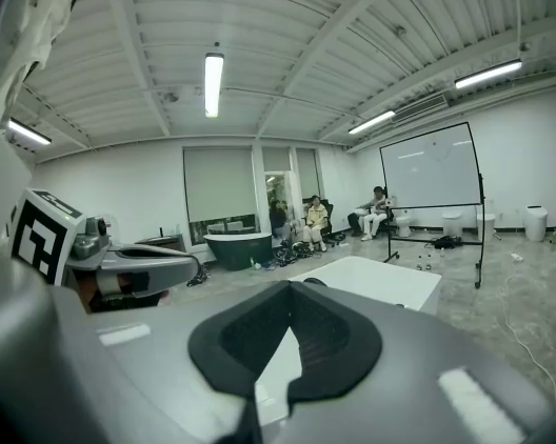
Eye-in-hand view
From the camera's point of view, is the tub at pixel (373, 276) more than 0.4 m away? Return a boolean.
True

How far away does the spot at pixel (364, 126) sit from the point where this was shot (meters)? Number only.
2.65

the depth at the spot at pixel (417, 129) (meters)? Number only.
2.42

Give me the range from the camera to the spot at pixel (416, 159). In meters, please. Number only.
1.39

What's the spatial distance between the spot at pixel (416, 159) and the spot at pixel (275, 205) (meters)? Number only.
2.84

